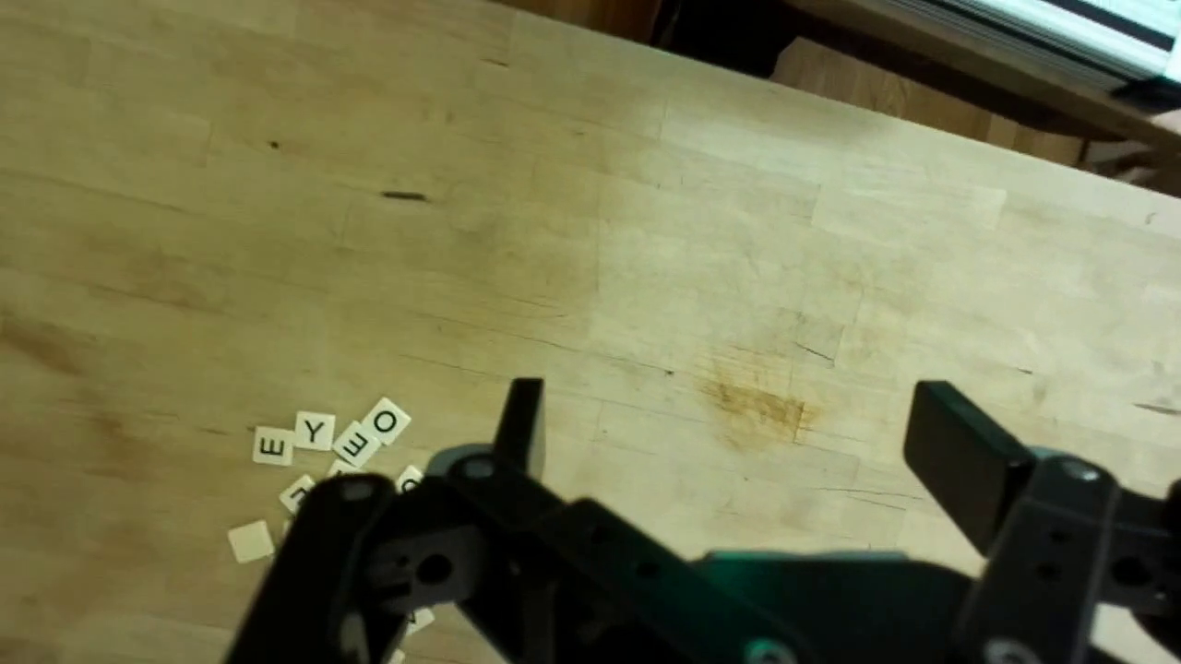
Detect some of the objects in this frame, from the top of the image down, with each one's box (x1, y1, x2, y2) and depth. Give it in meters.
1. white letter tile: [362, 397, 411, 445]; 0.348 m
2. white letter tile: [295, 411, 336, 451]; 0.345 m
3. white letter tile: [333, 421, 382, 468]; 0.348 m
4. white letter tile: [252, 426, 294, 467]; 0.344 m
5. white letter tile: [228, 520, 275, 563]; 0.347 m

